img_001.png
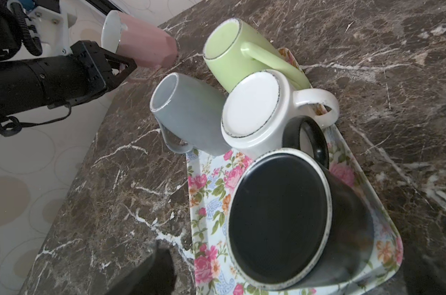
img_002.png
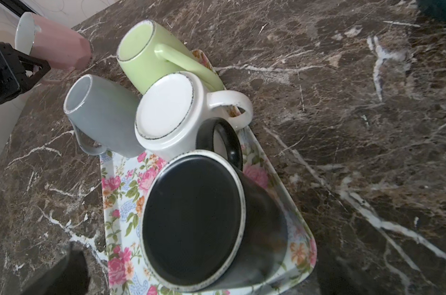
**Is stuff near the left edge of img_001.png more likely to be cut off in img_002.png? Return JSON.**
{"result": "yes"}

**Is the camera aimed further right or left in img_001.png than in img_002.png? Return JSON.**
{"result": "left"}

